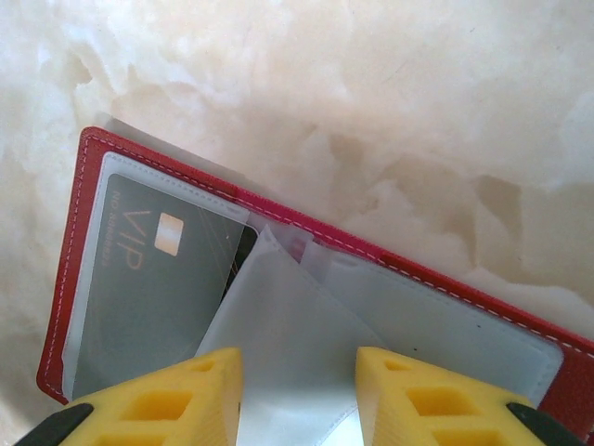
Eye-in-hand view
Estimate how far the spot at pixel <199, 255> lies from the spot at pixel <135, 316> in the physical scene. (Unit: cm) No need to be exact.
around 4 cm

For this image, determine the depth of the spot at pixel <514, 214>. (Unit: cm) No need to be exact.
around 8 cm

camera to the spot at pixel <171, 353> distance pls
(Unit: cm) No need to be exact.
around 11 cm

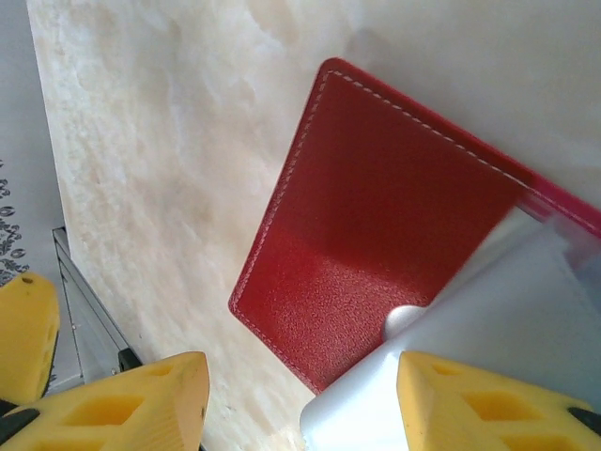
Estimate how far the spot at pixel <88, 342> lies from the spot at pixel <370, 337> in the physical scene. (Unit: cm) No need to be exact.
around 49 cm

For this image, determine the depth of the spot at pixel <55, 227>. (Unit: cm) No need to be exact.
around 46 cm

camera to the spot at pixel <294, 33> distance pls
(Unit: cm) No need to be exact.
around 12 cm

